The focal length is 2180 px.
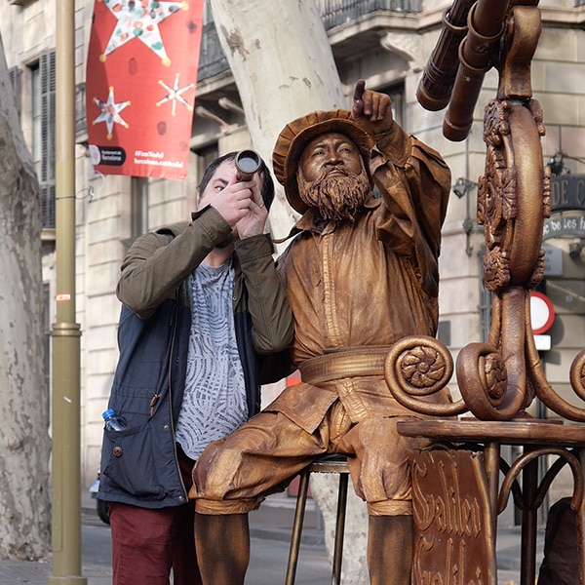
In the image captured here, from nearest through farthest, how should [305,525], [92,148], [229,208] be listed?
[229,208] < [92,148] < [305,525]

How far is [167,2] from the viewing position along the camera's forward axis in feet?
59.8

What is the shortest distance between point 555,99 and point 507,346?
21.1 meters

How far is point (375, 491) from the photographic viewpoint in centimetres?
572

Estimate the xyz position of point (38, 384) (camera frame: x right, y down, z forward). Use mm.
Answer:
(-1865, 677, 16013)

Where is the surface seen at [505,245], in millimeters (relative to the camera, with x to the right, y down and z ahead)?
(496, -110, 5079)

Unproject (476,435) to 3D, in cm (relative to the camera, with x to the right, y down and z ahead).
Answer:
(41, 32, 481)

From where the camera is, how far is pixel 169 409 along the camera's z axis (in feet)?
21.6

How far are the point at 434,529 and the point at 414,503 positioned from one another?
0.82 feet

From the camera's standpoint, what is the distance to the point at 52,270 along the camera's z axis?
4236 centimetres

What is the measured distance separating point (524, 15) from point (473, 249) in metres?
20.1

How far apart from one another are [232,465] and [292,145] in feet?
3.58

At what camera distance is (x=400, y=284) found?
641 cm

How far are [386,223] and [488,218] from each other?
3.13 ft

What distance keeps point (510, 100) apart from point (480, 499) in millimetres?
959

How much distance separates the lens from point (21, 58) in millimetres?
43491

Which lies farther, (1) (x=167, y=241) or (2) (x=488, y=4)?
(1) (x=167, y=241)

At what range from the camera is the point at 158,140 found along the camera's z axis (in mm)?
19594

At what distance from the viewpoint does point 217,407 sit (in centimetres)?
668

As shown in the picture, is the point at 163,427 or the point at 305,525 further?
the point at 305,525

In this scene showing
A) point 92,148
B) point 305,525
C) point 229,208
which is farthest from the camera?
point 305,525

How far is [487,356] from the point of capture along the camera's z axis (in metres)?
4.86
